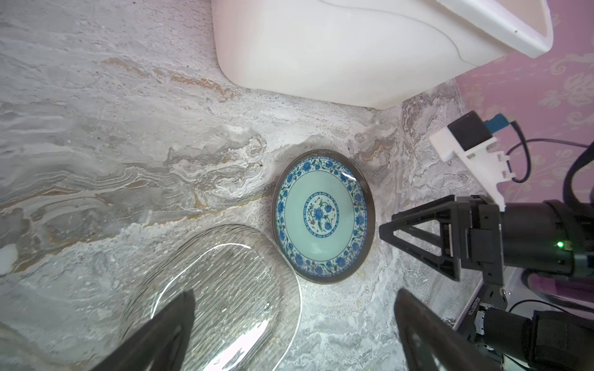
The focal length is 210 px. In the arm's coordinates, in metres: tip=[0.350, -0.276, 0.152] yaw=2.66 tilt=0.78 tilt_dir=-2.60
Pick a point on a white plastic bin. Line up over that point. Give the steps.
White plastic bin: pixel (321, 48)
Spot straight below the gripper: (234, 257)
Gap right in the image ≈ 0.047 m
Gap up in the image ≈ 0.172 m
Image right, in the arm's axes = (cos(yaw), sin(yaw)) = (cos(2.66), sin(2.66)) = (-0.886, 0.463)
Image up, in the arm's axes = (-sin(yaw), cos(yaw)) = (-0.463, -0.886)
Move = gap right · image right + gap up · image up = 0.047 · (-0.886, 0.463) + 0.172 · (-0.463, -0.886) = (-0.121, -0.131) m
Goal = tip + move = (0.350, -0.276) + (-0.121, -0.131) = (0.229, -0.407) m
Distance to move = √((-0.121)² + (-0.131)²) = 0.178 m
Already lined up (within 0.02 m)? 0.178 ≥ 0.02, so no
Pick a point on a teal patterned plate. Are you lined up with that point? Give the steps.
Teal patterned plate: pixel (322, 218)
Spot straight below the gripper: (234, 257)
Gap right in the image ≈ 0.111 m
Gap up in the image ≈ 0.038 m
Image right, in the arm's axes = (cos(yaw), sin(yaw)) = (cos(2.66), sin(2.66)) = (-0.886, 0.463)
Image up, in the arm's axes = (-sin(yaw), cos(yaw)) = (-0.463, -0.886)
Move = gap right · image right + gap up · image up = 0.111 · (-0.886, 0.463) + 0.038 · (-0.463, -0.886) = (-0.116, 0.018) m
Goal = tip + move = (0.350, -0.276) + (-0.116, 0.018) = (0.234, -0.258) m
Distance to move = √((-0.116)² + 0.018²) = 0.117 m
Lined up (within 0.02 m)? 0.117 ≥ 0.02, so no
